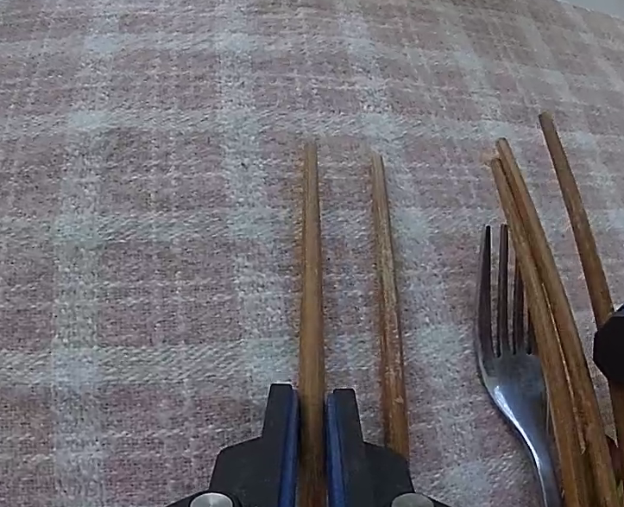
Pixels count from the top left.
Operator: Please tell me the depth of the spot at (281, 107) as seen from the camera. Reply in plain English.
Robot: Maybe 17.0 cm.
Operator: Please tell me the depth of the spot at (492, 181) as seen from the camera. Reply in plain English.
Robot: Maybe 17.7 cm.
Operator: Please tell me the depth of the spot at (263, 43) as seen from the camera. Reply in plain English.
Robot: Maybe 18.3 cm.
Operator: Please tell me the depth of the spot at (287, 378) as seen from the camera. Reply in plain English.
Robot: Maybe 13.0 cm.
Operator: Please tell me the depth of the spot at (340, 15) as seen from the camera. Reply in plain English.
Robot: Maybe 20.1 cm.
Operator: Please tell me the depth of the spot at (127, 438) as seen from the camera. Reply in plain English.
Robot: Maybe 11.4 cm.
